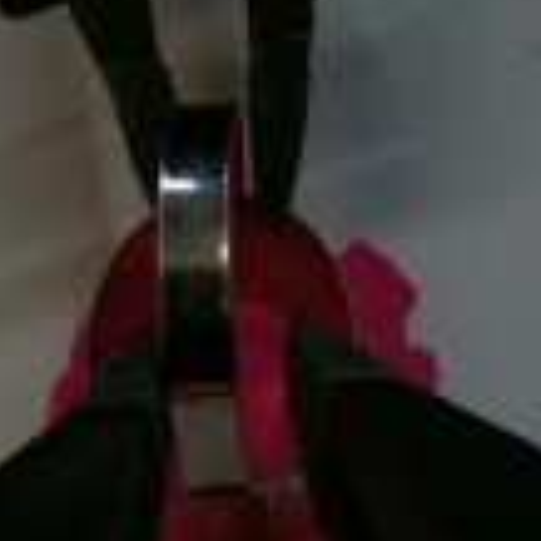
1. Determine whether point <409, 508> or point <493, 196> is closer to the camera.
Point <409, 508>.
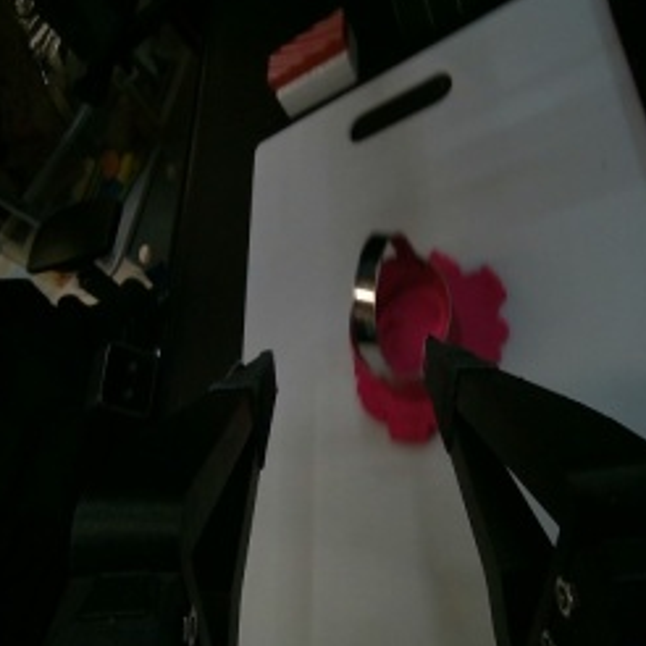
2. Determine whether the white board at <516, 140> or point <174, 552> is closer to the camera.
Point <174, 552>.
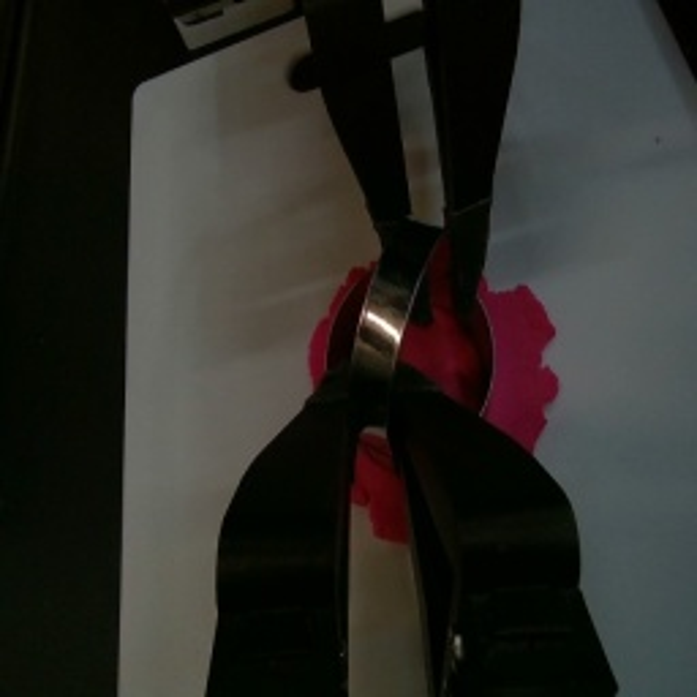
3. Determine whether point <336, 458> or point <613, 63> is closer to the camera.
Point <336, 458>.
